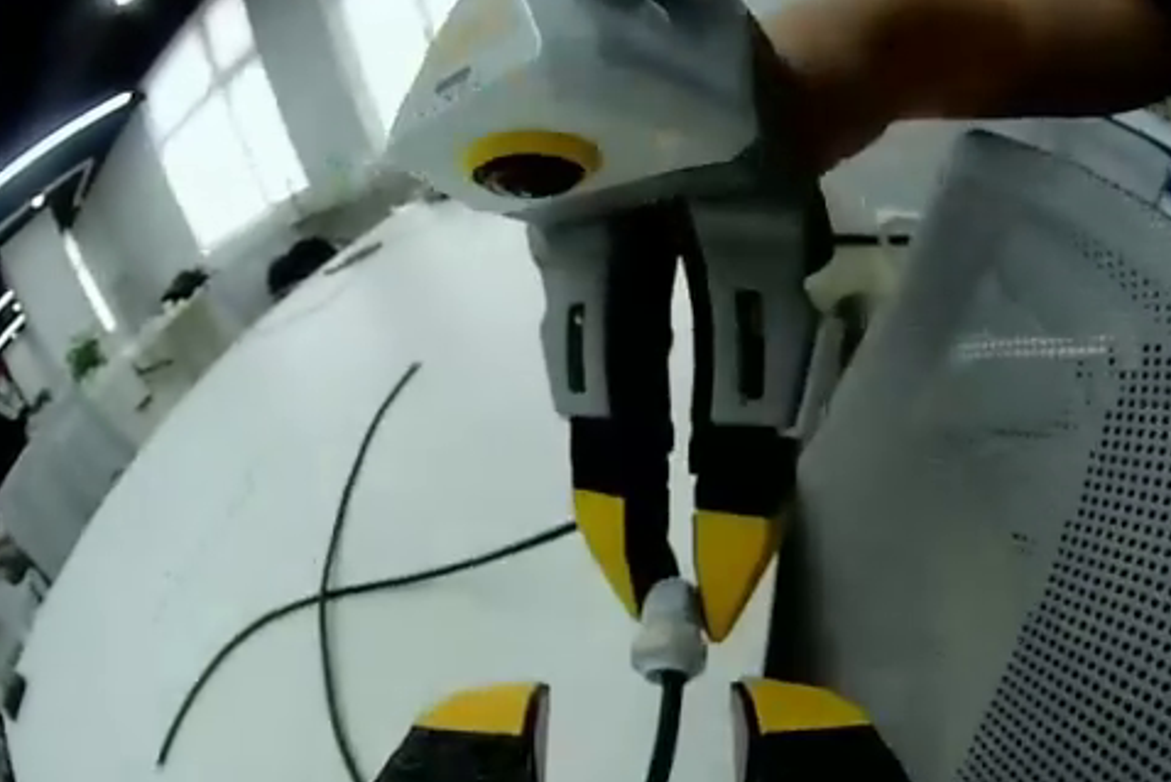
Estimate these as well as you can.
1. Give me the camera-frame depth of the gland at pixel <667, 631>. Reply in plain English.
The depth of the gland at pixel <667, 631> is 13.3 centimeters.
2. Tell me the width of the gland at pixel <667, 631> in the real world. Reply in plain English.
Measured across, the gland at pixel <667, 631> comes to 1.8 centimeters.
